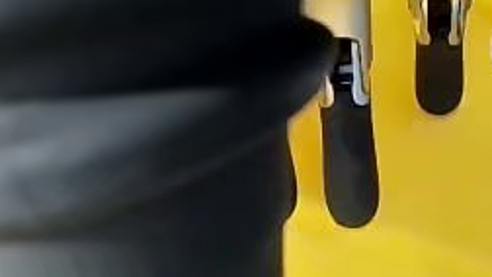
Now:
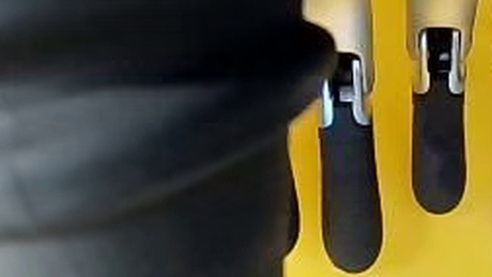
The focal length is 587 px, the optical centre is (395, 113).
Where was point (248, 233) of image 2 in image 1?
on the gripper
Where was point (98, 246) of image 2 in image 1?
on the gripper
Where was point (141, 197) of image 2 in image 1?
on the gripper
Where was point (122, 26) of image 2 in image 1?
on the gripper
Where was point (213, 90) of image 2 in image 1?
on the gripper
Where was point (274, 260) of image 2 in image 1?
on the gripper
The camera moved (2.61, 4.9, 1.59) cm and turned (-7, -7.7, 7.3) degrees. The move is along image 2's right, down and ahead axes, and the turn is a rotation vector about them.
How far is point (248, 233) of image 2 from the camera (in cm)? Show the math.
Same point in image 1: it moves with the camera, so can't triangulate
Depth by eye ≈ 5.7 cm
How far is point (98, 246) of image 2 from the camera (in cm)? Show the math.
Same point in image 1: it moves with the camera, so can't triangulate
Depth by eye ≈ 4.9 cm
